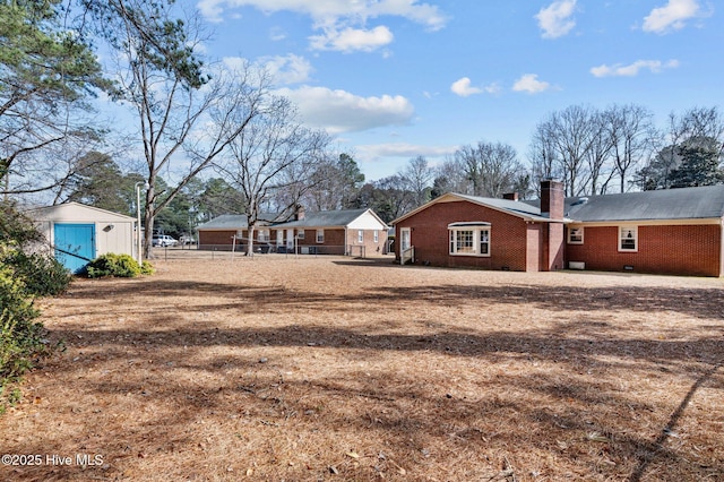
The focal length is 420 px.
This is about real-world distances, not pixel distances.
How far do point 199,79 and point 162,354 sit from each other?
208 inches

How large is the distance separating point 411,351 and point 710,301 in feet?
30.9

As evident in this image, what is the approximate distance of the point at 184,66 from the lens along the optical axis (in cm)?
767

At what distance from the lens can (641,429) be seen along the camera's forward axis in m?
3.58

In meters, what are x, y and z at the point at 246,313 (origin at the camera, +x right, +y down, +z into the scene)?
(-2.38, 1.50, 8.60)

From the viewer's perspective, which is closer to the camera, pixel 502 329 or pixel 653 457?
pixel 653 457

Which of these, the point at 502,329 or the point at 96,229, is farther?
the point at 96,229

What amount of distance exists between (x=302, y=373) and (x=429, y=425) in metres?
1.83

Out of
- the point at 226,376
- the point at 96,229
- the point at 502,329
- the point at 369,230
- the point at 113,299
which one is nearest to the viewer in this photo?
the point at 226,376

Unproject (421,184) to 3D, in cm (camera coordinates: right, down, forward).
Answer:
(867, -818, 6112)

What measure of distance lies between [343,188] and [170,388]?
53.9 m

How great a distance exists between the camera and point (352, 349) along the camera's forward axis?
605 centimetres

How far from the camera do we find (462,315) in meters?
8.66

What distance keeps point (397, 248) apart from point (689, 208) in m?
14.6

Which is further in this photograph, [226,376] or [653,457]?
[226,376]

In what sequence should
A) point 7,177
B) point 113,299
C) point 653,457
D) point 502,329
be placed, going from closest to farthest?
1. point 653,457
2. point 502,329
3. point 113,299
4. point 7,177

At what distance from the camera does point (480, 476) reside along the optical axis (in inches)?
115

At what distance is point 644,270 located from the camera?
786 inches

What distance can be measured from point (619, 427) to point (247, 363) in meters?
4.04

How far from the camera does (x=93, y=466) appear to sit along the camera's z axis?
299 cm

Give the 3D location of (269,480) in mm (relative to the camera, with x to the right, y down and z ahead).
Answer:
(-628, 1631, 2854)

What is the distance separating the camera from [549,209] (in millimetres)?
21375

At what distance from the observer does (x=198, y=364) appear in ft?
17.2
